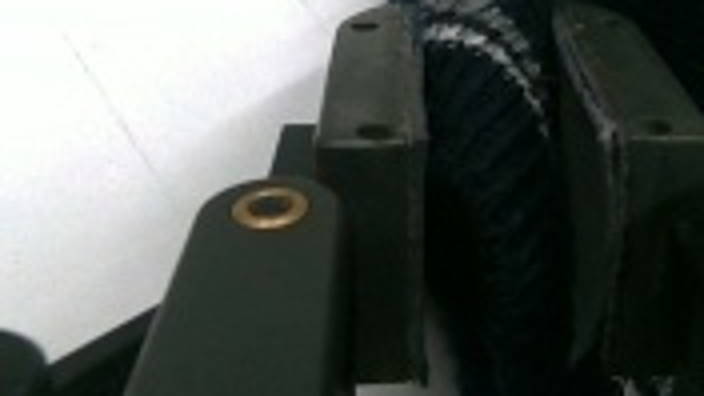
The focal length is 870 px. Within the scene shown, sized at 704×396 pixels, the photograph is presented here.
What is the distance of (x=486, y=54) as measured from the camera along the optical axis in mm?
105

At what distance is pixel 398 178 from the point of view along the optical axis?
3.29 inches

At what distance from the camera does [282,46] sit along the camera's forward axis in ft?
0.384

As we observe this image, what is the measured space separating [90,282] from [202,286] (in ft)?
0.135

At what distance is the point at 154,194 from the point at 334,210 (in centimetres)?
3.9

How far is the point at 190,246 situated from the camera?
0.075 m

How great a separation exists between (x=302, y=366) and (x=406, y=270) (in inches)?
1.08

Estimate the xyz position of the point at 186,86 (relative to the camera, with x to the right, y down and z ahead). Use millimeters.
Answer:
(-21, -15, 115)

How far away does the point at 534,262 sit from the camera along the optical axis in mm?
101

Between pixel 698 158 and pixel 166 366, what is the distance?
0.172 ft

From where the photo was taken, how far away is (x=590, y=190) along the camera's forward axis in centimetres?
9.1

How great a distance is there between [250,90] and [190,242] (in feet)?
0.143

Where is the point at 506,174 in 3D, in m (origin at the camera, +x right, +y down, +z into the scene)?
(0.018, -0.003, 0.102)

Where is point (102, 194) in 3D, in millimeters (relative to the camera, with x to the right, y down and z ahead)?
(-30, -1, 110)

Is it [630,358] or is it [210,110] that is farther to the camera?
[210,110]

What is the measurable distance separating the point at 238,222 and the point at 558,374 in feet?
0.149

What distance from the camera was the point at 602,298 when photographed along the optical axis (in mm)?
89

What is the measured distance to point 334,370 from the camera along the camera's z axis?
62mm

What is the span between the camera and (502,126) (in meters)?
0.103
